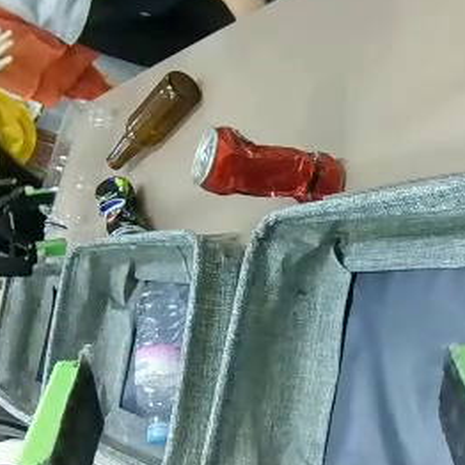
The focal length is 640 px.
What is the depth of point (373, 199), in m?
0.404
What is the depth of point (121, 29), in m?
1.314
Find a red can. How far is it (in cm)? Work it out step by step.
Position in the image: (233, 167)
Opposite edges: (196, 153), (338, 191)
Apparent size = sqrt((338 - 196)^2 + (191 - 153)^2) = 147 px
True size ≈ 12.8 cm
Distance from the camera = focal length * true size / apparent size = 640 * 12.8 / 147 = 55.7 cm
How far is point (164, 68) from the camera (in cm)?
98.1
